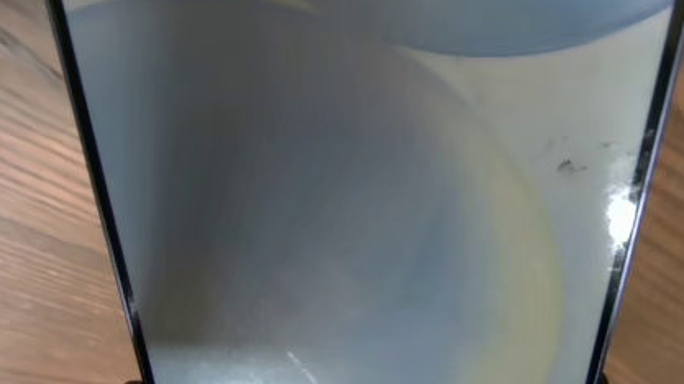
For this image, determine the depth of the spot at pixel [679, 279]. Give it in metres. about 0.226 metres
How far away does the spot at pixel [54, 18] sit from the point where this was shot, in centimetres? about 6.7 centimetres
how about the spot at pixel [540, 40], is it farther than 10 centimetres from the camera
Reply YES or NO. NO
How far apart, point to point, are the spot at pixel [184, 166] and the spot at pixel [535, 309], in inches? about 2.1 inches
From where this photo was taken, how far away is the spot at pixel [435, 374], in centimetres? about 8.2 centimetres
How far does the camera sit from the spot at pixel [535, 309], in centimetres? about 7.5 centimetres
